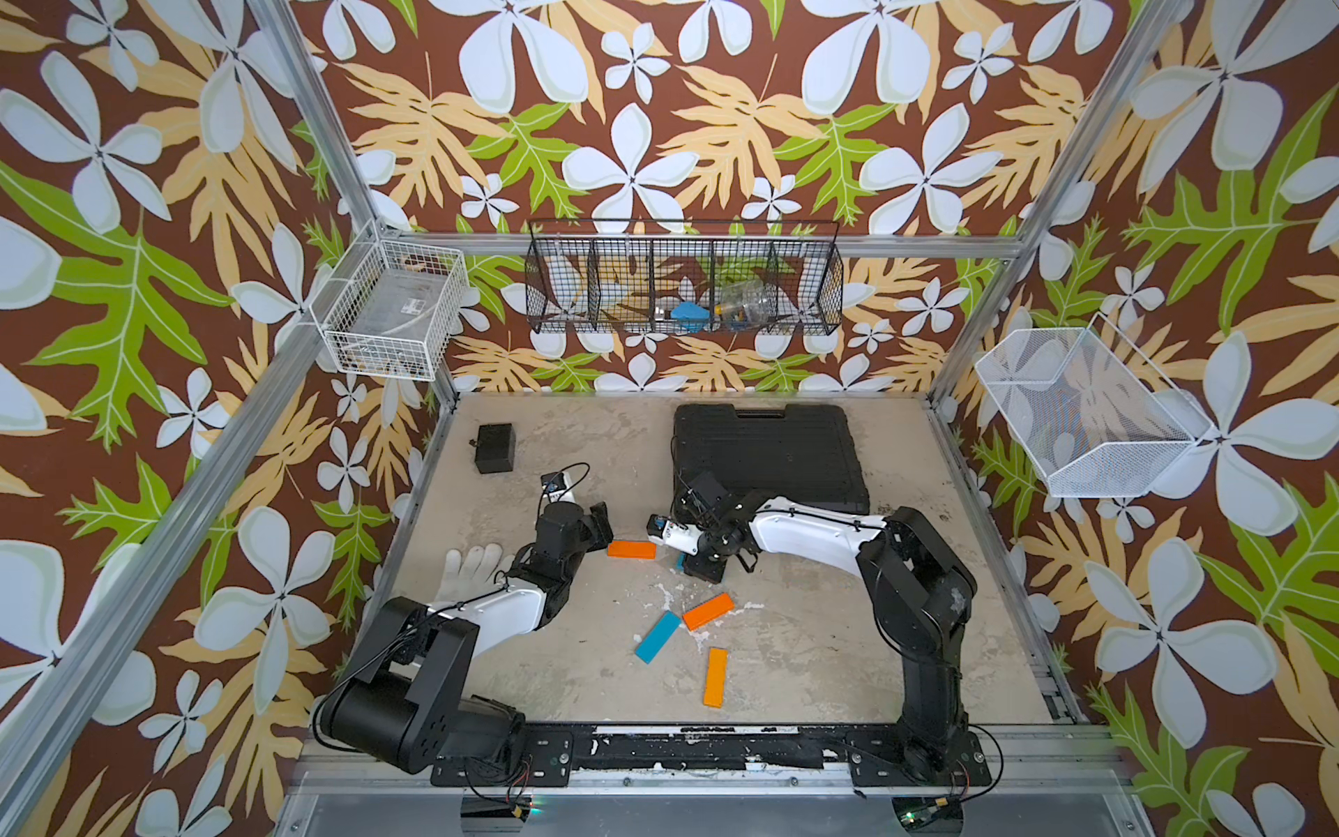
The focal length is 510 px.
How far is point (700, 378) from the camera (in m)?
1.24
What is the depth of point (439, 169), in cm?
86.5
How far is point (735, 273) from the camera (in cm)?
97.9
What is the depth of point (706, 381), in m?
1.25
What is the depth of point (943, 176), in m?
0.88
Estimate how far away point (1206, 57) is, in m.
0.65
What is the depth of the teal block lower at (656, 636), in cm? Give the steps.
Actual size ≈ 9.2 cm
Opposite edges: (640, 659), (673, 614)
Size in the image = √((673 − 640)² + (659 − 614)²) = 56 px
Distance = focal length × actual size / size in the image = 510 × 9.2 / 56 = 83.8 cm
